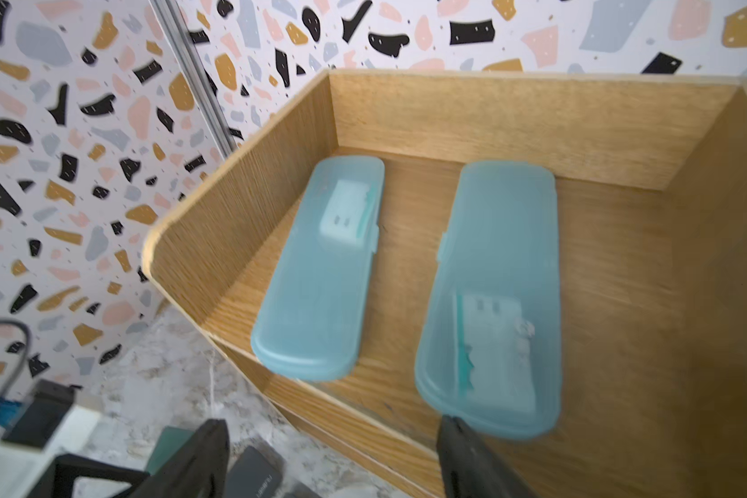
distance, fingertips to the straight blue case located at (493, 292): 151 mm
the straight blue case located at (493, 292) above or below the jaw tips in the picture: above
